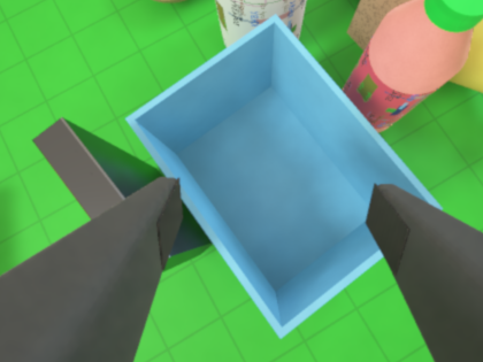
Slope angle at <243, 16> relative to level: 90 degrees
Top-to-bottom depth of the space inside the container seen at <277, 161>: 4in
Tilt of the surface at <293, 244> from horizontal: 0 degrees
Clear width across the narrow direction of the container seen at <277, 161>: 4in
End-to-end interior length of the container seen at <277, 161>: 6in
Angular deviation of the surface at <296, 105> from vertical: 0 degrees
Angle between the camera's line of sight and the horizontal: 81 degrees
